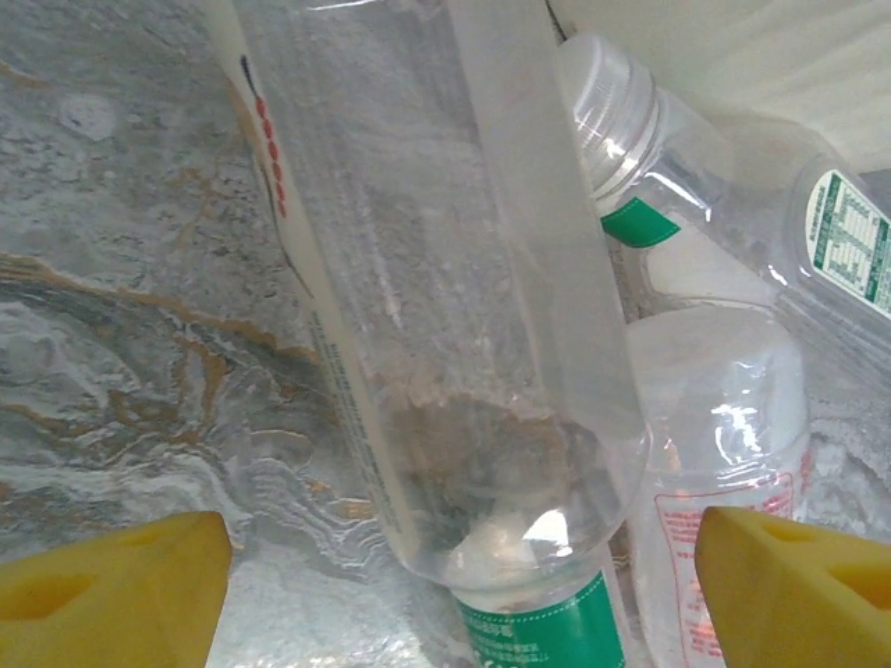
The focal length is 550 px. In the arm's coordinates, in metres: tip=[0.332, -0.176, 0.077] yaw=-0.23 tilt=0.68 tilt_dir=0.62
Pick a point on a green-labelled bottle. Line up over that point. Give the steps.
Green-labelled bottle: at (543, 633)
Spot straight below the gripper: (351, 474)
Error right in the picture ~ 0.028 m
Error up in the picture ~ -0.028 m
Picture right, in the arm's axes = (cos(yaw), sin(yaw)) = (cos(-0.23), sin(-0.23)) = (0.974, -0.228)
Picture up, in the arm's axes = (-sin(yaw), cos(yaw)) = (0.228, 0.974)
Move = error right * picture right + error up * picture up = 0.028 * (0.974, -0.228) + (-0.028) * (0.228, 0.974) = (0.021, -0.034) m
Goal = tip + move = (0.332, -0.176) + (0.021, -0.034) = (0.353, -0.210) m
Distance to move = sqrt(0.021**2 + (-0.034)**2) = 0.040 m
Already lined up (within 0.02 m)? 0.040 >= 0.02, so no
